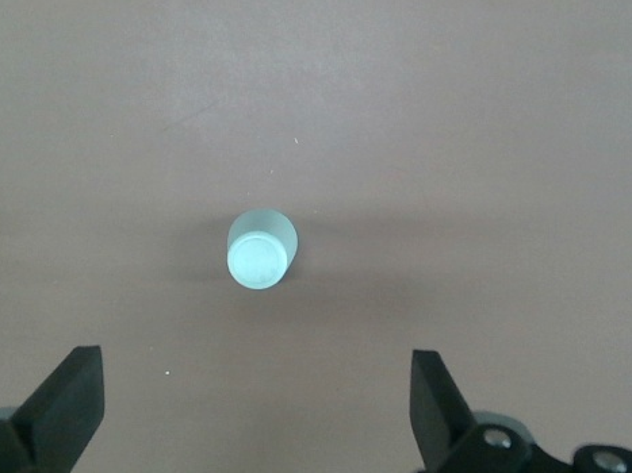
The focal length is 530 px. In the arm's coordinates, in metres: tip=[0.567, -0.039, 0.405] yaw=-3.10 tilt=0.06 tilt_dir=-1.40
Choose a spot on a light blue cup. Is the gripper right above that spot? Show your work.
Light blue cup: at (261, 237)
Where the gripper would land: (286, 204)
Offset right in the picture ≈ -0.022 m
Offset up in the picture ≈ -0.019 m
Picture right, in the arm's axes = (cos(yaw), sin(yaw)) = (cos(-3.10), sin(-3.10)) = (-0.999, -0.042)
Picture up, in the arm's axes = (-sin(yaw), cos(yaw)) = (0.042, -0.999)
Move = offset right * picture right + offset up * picture up = -0.022 * (-0.999, -0.042) + (-0.019) * (0.042, -0.999) = (0.021, 0.020) m
Goal = tip + move = (0.567, -0.039) + (0.021, 0.020) = (0.588, -0.019) m
Length of the move = sqrt(0.021^2 + 0.020^2) = 0.029 m
Lined up (within 0.02 m)? 0.029 >= 0.02, so no
